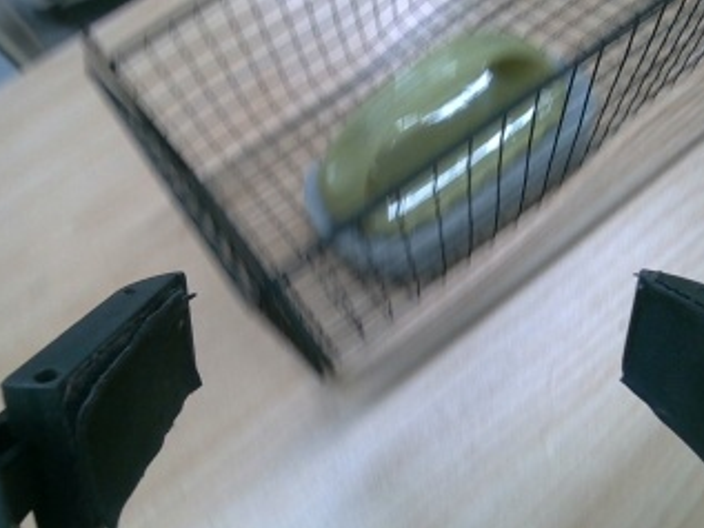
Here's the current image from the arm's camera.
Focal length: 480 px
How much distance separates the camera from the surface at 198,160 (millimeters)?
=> 270
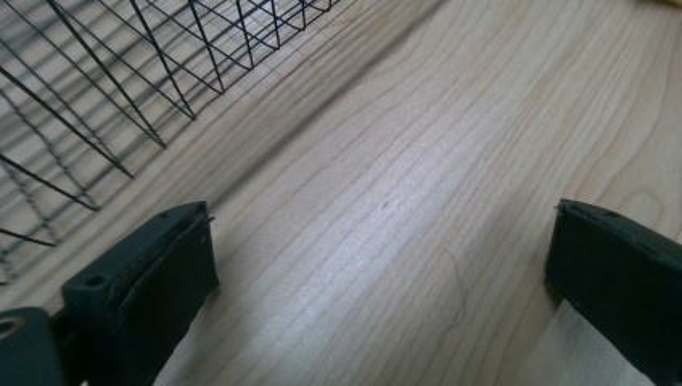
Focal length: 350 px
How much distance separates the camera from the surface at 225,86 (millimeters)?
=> 126
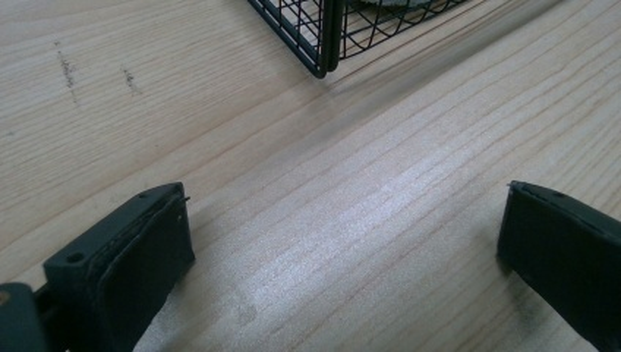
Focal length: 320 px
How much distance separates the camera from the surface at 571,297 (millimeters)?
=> 67
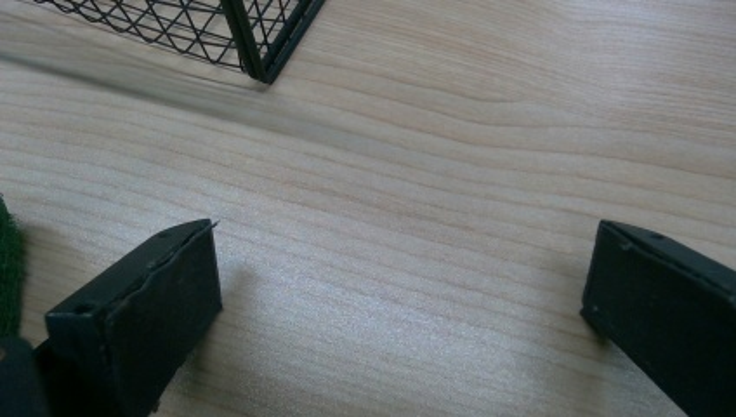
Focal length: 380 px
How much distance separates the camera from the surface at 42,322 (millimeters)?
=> 95
